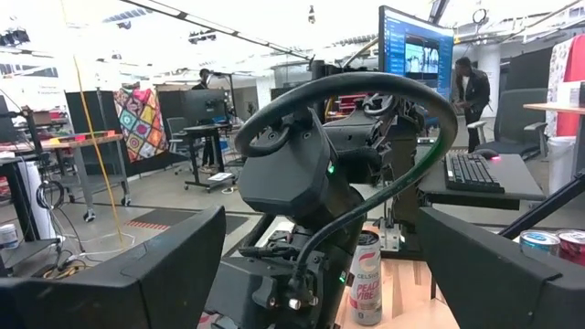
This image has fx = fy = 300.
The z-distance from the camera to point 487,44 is 15.5 ft.
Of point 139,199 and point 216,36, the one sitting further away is point 216,36.
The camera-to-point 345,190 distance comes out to 0.7 ft.
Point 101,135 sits 12.6 ft from the camera.
